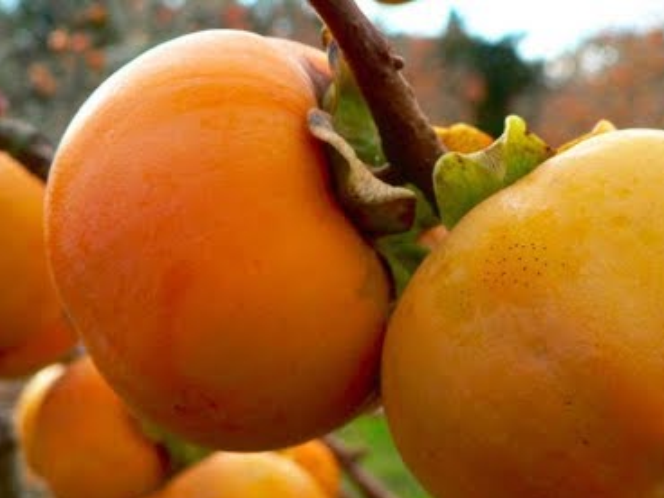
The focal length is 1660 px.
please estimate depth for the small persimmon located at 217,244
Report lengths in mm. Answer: 283 mm
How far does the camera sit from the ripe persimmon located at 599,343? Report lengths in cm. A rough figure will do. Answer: 27 cm
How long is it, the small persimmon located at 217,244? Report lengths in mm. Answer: 73 mm
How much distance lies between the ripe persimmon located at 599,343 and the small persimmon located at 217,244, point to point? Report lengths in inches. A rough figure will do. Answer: 3 in
